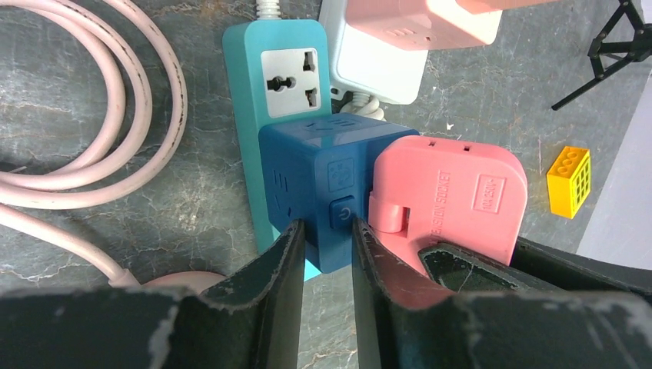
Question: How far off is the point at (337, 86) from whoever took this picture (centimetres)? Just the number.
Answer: 21.1

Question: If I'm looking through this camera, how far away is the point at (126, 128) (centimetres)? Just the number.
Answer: 16.5

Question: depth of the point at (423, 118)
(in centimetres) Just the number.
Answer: 29.5

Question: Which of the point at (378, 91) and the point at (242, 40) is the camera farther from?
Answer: point at (378, 91)

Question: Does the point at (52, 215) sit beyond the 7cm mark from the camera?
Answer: Yes.

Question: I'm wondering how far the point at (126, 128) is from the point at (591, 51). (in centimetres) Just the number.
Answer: 56.2

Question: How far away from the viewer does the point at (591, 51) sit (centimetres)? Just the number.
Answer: 45.0

